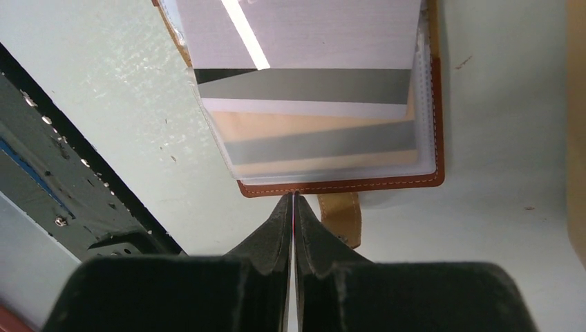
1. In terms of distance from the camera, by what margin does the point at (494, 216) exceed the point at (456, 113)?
2 cm behind.
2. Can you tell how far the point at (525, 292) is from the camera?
Depth: 16 cm.
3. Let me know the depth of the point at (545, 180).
Its depth is about 12 cm.
